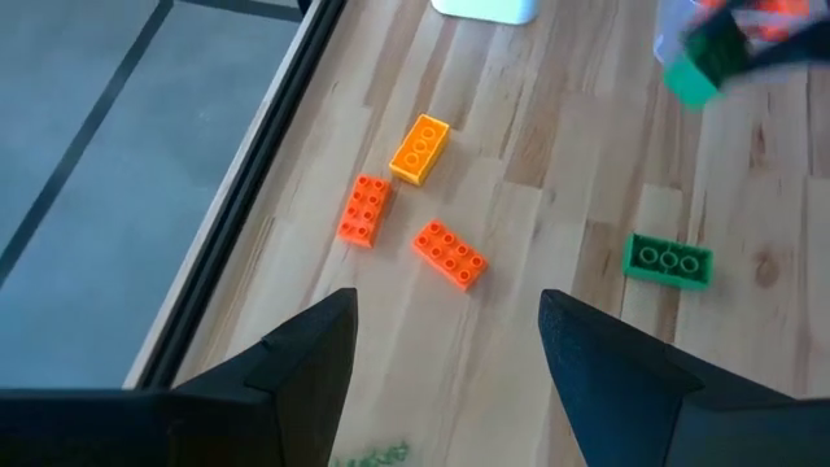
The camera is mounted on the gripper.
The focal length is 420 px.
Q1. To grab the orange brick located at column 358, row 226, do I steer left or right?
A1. Left.

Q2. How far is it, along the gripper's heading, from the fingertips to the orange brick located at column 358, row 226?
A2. Around 27.1 cm.

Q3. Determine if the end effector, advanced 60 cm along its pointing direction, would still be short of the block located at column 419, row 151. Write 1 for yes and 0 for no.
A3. 0

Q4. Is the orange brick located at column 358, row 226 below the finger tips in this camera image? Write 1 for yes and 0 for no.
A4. 0.

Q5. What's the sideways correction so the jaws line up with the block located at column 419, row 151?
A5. 1.0 cm to the left.

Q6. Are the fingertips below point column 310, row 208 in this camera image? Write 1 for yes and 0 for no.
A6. 1.

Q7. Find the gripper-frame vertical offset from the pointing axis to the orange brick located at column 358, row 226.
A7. 6.7 cm down.

